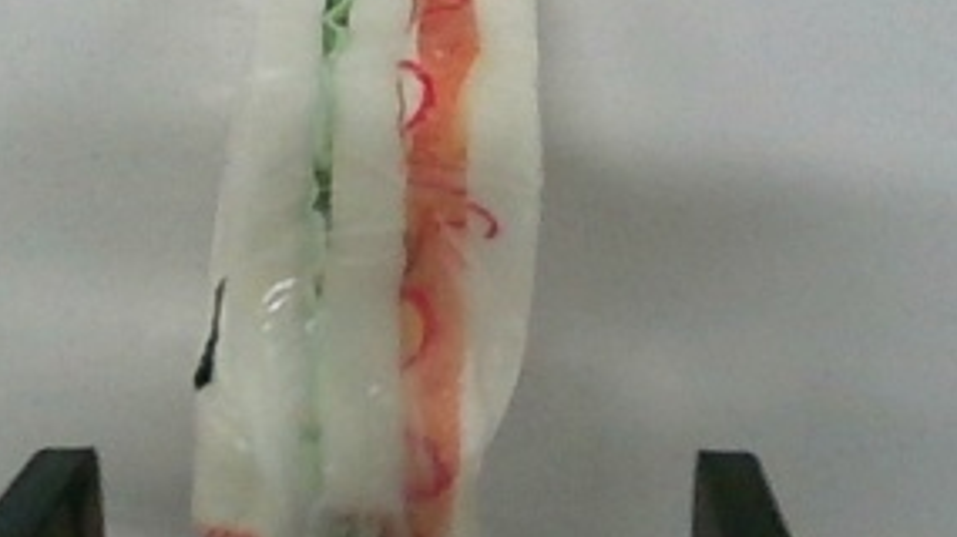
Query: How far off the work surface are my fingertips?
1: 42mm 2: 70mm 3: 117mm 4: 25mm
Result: 3
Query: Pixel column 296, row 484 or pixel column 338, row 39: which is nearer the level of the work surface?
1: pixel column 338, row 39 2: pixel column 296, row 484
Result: 1
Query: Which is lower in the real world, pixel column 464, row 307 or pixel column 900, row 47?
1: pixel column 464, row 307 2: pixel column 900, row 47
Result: 2
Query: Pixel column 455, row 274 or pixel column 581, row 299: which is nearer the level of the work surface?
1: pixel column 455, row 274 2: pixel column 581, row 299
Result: 2
